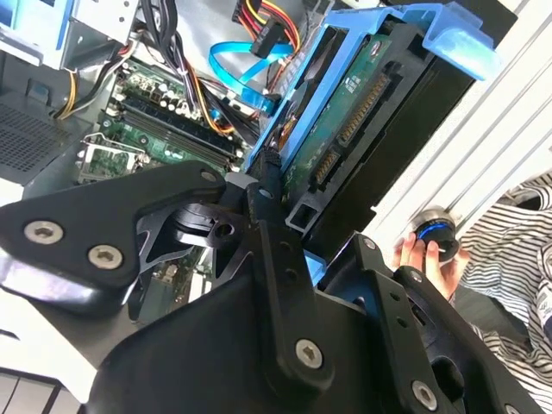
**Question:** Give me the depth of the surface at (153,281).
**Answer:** 0.461 metres

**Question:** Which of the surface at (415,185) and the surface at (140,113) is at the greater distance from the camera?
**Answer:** the surface at (415,185)

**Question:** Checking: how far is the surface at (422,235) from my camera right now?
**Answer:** 0.496 metres

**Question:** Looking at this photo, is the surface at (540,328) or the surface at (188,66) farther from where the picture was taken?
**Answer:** the surface at (540,328)

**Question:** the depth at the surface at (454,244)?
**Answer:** 0.482 metres

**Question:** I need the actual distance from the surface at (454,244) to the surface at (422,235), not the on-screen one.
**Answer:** 0.044 metres

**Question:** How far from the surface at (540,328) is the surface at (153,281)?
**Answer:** 0.779 metres

